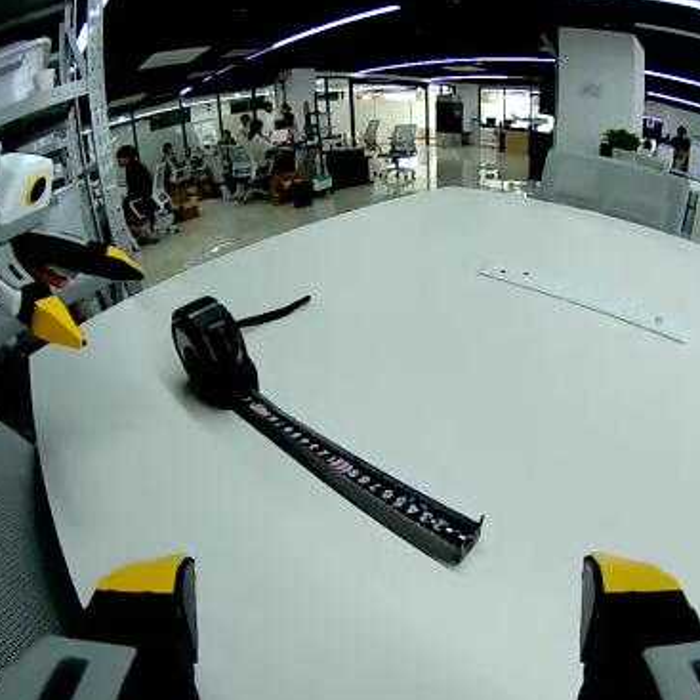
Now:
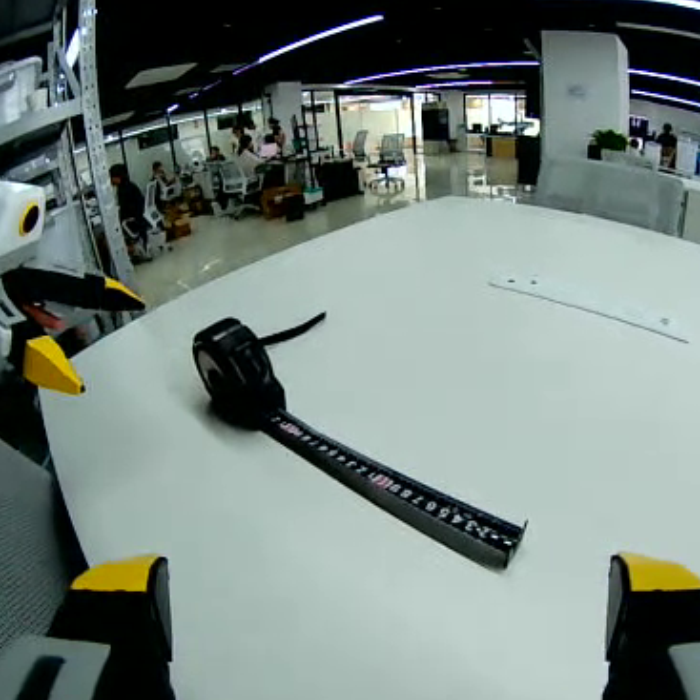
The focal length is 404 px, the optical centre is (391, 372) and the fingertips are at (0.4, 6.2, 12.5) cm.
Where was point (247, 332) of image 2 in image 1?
[222, 311]
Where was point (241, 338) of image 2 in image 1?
[215, 317]
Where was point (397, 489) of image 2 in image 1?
[356, 474]
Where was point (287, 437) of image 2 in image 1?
[255, 418]
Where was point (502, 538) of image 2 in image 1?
[457, 532]
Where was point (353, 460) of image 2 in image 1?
[316, 443]
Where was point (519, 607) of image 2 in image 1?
[478, 602]
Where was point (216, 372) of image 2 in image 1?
[191, 350]
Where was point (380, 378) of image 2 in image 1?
[357, 363]
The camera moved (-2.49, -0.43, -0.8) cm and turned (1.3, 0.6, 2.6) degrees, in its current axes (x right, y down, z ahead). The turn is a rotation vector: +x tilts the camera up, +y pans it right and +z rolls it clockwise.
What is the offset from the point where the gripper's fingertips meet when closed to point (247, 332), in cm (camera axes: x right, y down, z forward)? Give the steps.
Match in image 1: (222, 311)
Lens distortion: too large to triangulate
Estimated depth ≈ 32.5 cm
Right of the camera ≈ -12.2 cm
Down from the camera ≈ -3.4 cm
Offset = (right, down, depth) − fingertips = (-12.2, -3.4, 32.5) − (0.4, 6.2, 12.5) = (-12.6, -9.6, 20.0) cm
Would the fingertips close on that exact spot? no
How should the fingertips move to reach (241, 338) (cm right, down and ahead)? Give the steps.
Match in image 1: (215, 317)
Lens distortion: too large to triangulate
Estimated depth ≈ 31.8 cm
Right of the camera ≈ -12.5 cm
Down from the camera ≈ -2.8 cm
Offset = (right, down, depth) − fingertips = (-12.5, -2.8, 31.8) − (0.4, 6.2, 12.5) = (-12.9, -9.0, 19.3) cm
Would the fingertips close on that exact spot? no
